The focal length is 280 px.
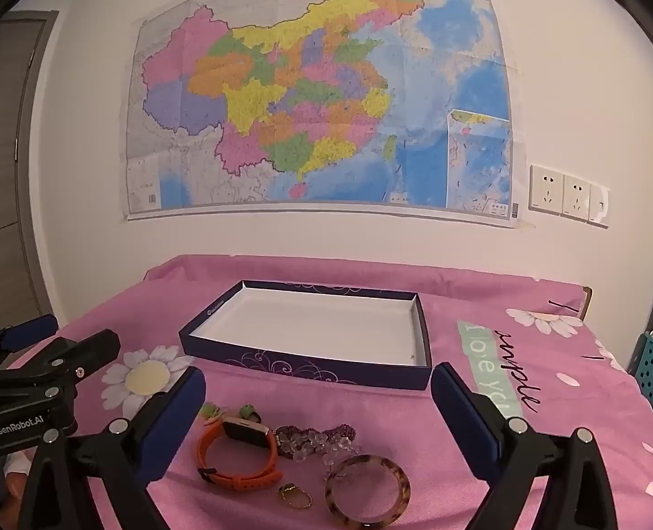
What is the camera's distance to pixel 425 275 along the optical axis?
495 millimetres

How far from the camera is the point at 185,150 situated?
0.537 metres

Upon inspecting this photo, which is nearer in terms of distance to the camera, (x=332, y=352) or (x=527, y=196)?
(x=332, y=352)

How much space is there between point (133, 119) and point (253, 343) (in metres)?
0.680

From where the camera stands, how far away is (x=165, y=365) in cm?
28.3

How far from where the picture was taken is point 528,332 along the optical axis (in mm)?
343

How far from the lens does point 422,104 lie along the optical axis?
0.423 meters

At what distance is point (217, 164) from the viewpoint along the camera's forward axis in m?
0.533

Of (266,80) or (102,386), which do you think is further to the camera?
(266,80)

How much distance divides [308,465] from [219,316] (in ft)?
0.900

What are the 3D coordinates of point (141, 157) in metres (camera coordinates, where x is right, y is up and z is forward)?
(-0.470, 0.291, 0.563)

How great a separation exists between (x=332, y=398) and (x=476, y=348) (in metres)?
0.203

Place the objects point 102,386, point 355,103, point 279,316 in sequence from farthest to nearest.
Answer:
point 355,103 > point 279,316 > point 102,386

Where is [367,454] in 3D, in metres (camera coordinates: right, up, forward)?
(0.036, -0.153, 0.187)

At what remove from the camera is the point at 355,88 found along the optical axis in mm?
435

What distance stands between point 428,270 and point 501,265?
0.160 meters

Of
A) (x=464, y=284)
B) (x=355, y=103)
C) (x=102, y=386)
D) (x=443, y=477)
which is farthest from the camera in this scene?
(x=464, y=284)

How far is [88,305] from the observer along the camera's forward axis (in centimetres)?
79.6

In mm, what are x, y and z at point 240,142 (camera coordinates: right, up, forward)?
(-171, 253, 510)

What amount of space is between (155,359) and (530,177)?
0.692 m

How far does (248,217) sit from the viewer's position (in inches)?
21.87

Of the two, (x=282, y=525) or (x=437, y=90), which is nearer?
(x=282, y=525)

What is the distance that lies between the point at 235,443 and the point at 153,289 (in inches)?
17.62
